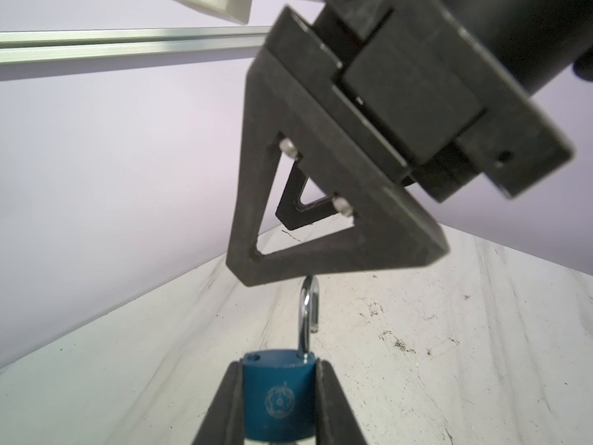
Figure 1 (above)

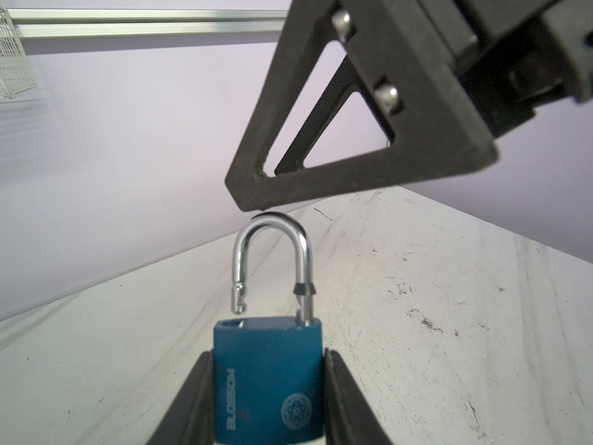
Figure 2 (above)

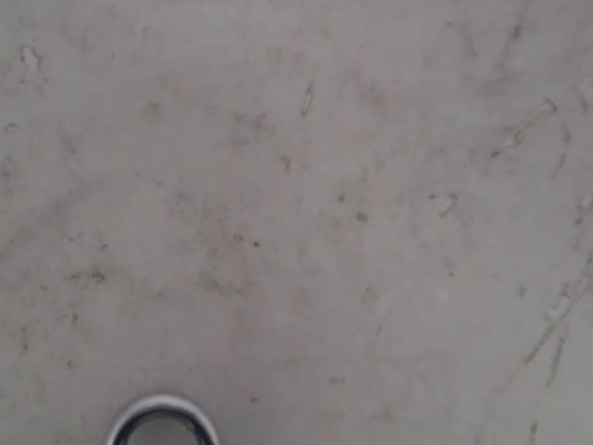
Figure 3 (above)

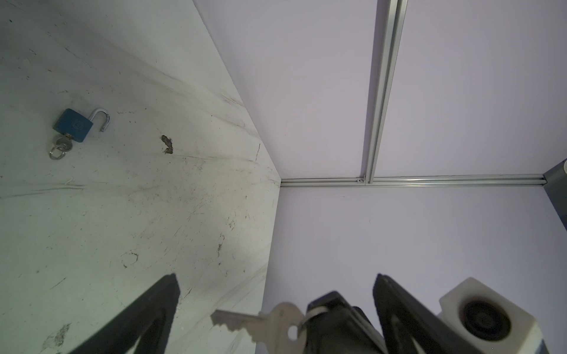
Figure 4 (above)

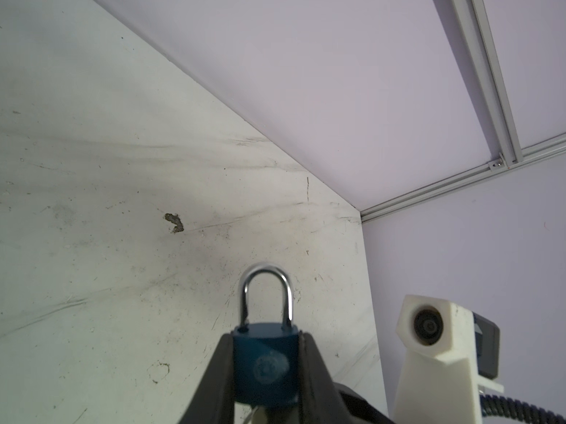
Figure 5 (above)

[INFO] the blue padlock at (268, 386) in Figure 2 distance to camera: 86 millimeters
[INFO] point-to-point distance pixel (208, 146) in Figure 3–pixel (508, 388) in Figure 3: 68 millimeters
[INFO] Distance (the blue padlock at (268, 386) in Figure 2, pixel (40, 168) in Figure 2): 512 millimeters
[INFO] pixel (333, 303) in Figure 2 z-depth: 447 millimeters
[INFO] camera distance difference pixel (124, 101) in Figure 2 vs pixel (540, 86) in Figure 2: 345 millimeters
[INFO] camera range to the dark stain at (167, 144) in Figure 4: 339 millimeters
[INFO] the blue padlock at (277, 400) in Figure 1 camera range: 87 millimeters
